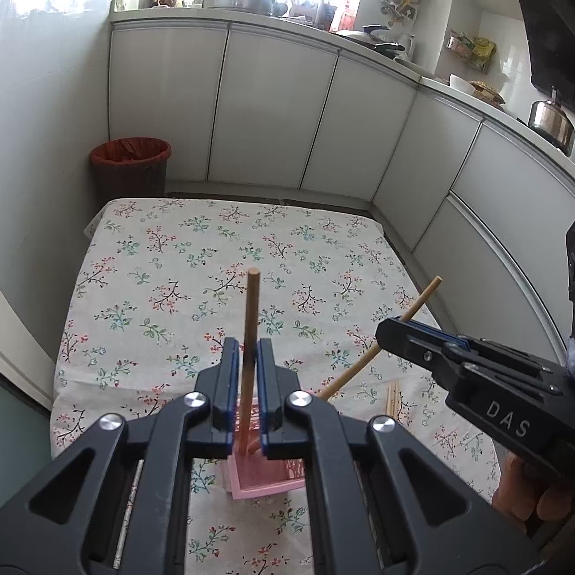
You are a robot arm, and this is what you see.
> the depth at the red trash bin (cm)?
It's roughly 65.4 centimetres from the lens.
